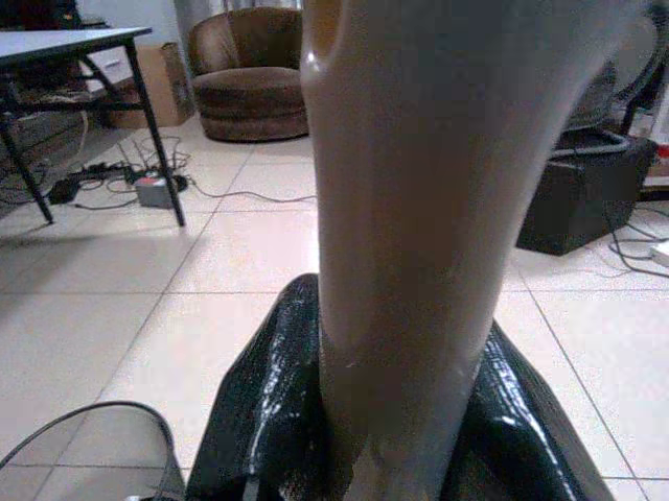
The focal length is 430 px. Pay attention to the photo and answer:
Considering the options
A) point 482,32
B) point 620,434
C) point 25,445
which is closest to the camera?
point 482,32

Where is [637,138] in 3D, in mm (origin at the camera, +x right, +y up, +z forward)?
(903, 344, 1287)

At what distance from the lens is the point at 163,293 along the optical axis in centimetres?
120.4

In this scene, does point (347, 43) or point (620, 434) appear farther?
point (620, 434)

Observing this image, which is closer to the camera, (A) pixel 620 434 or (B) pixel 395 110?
(B) pixel 395 110

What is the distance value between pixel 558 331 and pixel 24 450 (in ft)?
3.446

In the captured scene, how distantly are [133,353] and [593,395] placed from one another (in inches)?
40.40

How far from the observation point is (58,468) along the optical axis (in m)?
0.608

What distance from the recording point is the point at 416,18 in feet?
0.151

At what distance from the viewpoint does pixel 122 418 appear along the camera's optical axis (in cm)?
61.3

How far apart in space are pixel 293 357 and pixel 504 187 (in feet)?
0.129

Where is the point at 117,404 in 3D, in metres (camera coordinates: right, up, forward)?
(-0.315, -0.218, 0.603)

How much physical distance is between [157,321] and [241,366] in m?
1.149

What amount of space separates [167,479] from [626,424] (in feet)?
2.703

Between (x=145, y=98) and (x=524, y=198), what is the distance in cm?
144.0

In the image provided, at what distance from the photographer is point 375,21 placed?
48 millimetres

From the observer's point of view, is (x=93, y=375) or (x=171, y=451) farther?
(x=93, y=375)

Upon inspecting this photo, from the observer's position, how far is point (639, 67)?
1.105 meters

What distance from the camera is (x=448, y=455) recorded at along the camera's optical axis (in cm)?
6.3

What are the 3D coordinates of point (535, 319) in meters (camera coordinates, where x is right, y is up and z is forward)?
(0.489, -0.171, 1.059)

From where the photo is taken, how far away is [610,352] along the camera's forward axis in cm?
96.5

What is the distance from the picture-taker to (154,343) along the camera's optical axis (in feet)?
3.411

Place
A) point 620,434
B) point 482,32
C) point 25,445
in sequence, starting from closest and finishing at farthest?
point 482,32
point 25,445
point 620,434
